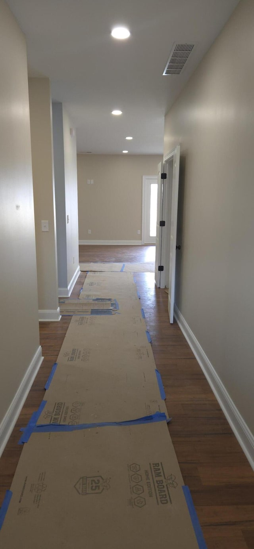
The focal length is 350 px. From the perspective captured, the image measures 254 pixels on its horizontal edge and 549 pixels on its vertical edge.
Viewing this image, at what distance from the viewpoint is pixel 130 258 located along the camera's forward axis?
823 cm

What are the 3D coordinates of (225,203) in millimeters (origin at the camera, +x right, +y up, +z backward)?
(679, 492, -2434)

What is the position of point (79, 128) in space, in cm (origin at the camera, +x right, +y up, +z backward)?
(-81, 249, -604)

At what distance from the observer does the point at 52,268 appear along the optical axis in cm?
394

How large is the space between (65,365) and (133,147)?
6600mm

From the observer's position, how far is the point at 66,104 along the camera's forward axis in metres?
4.43

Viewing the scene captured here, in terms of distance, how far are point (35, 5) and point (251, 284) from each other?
216 cm

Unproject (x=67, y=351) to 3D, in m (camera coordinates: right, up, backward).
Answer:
(-0.55, -0.71, -3.27)

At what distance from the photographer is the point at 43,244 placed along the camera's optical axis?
3869mm

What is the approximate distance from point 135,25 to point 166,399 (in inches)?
104

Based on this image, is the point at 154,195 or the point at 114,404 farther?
the point at 154,195

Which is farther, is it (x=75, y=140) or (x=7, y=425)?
(x=75, y=140)

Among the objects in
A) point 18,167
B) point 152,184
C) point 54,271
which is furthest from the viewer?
point 152,184

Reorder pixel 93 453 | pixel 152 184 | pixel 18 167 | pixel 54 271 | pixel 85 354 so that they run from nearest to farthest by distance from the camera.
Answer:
pixel 93 453 < pixel 18 167 < pixel 85 354 < pixel 54 271 < pixel 152 184

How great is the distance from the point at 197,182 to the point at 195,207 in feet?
0.77

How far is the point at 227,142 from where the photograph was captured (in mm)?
2398

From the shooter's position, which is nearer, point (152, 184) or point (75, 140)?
point (75, 140)

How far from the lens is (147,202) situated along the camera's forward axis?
9.95 m

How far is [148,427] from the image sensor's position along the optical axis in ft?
7.16

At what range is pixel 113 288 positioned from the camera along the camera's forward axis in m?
5.49

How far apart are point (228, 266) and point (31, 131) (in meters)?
2.55

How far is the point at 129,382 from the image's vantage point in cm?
270

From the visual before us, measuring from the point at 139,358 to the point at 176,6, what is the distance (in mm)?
2591
